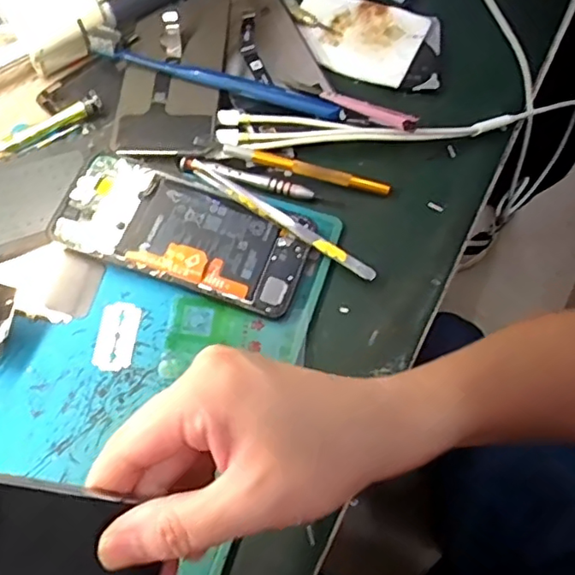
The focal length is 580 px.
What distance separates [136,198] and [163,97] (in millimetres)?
87

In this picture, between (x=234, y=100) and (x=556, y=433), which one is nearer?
(x=556, y=433)

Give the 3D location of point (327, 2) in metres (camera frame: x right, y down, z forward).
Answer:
(0.033, -0.232, 0.477)

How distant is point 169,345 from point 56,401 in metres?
0.07

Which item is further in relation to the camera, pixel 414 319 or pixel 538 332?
pixel 414 319

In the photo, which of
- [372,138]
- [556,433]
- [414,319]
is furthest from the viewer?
[372,138]

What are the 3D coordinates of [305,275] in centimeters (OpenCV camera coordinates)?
(1.1, -0.7, 37.5)

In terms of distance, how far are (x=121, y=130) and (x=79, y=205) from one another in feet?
0.22

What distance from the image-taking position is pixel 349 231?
39.4 cm

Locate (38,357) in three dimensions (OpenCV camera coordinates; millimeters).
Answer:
(-152, 42, 355)

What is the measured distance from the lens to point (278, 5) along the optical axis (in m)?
0.47

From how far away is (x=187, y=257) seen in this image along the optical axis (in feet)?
1.19

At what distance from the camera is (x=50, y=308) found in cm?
36.3

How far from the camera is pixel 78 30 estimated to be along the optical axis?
41.9cm

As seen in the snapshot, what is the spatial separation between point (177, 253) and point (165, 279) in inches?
0.71

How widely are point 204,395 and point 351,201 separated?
0.22 metres

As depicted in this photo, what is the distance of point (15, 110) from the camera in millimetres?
435

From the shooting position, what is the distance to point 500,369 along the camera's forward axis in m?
0.27

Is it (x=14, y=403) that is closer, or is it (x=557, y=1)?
(x=14, y=403)

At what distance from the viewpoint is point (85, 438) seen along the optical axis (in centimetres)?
33.5

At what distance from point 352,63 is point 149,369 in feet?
0.91

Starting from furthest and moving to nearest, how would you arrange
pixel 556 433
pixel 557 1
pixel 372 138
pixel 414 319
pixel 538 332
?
pixel 557 1
pixel 372 138
pixel 414 319
pixel 556 433
pixel 538 332

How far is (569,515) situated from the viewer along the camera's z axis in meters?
0.51
